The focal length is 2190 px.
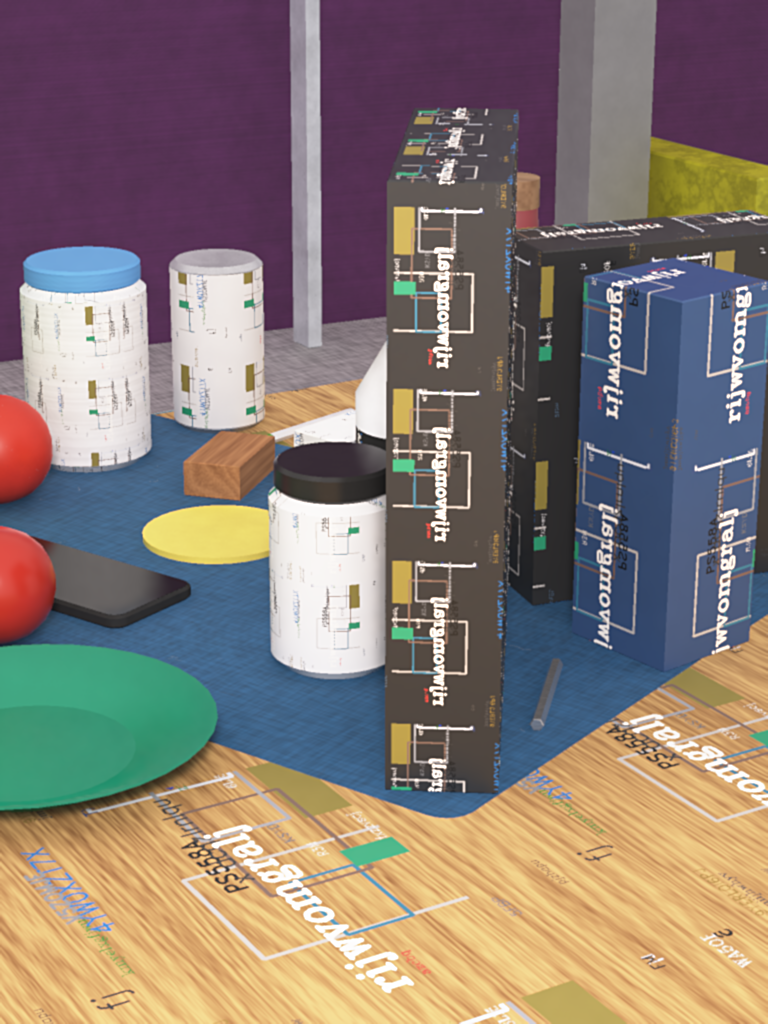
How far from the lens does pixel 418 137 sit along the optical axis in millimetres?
1050

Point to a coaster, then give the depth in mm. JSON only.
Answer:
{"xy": [210, 534], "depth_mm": 1371}

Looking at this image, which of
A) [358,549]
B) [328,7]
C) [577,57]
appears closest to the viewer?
[358,549]

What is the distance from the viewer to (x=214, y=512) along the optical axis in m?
1.409

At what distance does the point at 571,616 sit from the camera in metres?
1.257

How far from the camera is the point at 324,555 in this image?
3.752ft

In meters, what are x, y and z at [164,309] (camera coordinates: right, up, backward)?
(-0.447, 0.412, -4.467)

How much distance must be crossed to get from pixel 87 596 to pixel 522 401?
27.3 centimetres

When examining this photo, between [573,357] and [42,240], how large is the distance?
3209mm

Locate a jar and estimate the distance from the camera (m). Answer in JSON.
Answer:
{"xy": [88, 355], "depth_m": 1.463}

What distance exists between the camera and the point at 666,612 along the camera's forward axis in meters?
1.170

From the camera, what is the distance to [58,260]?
147.9cm

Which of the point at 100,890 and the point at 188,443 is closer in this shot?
the point at 100,890

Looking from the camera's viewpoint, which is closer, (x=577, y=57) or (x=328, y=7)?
(x=577, y=57)

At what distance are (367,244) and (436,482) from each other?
366.5cm

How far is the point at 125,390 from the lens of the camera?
1484mm

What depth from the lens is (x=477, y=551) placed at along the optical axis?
1006 millimetres

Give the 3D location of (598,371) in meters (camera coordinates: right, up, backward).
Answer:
(0.115, 0.075, -1.172)

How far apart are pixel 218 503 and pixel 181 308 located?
0.605 feet
